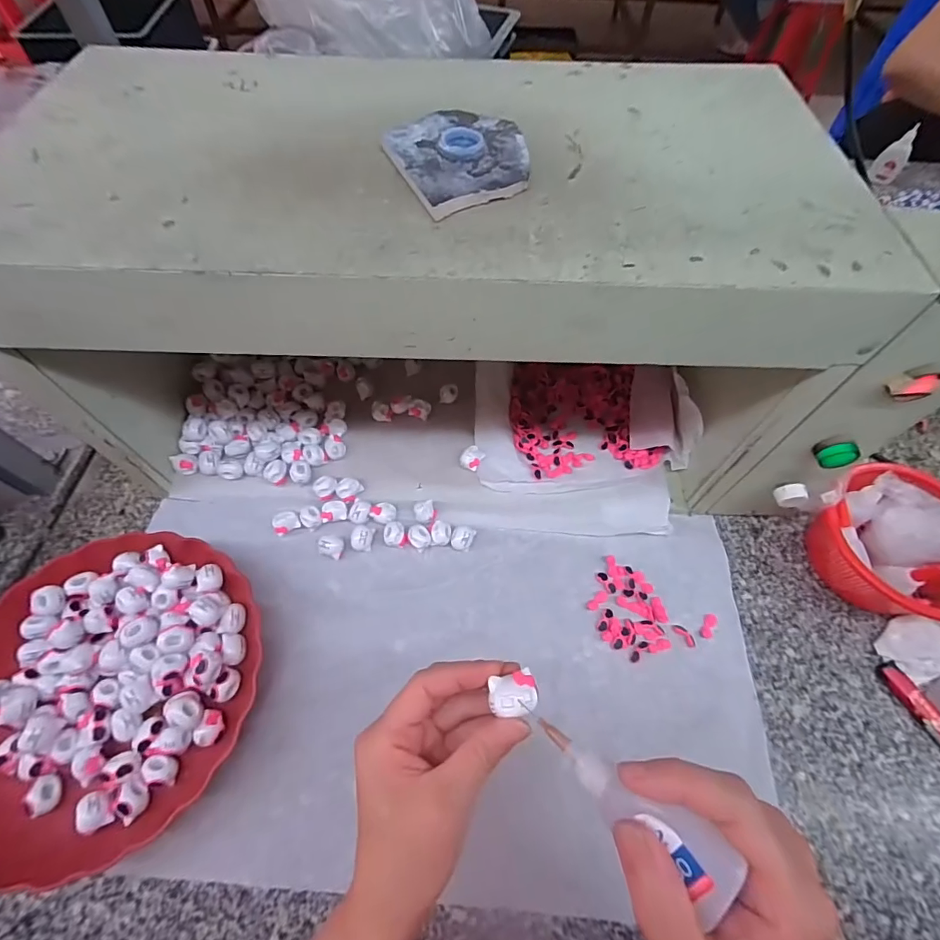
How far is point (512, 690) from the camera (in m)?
0.24
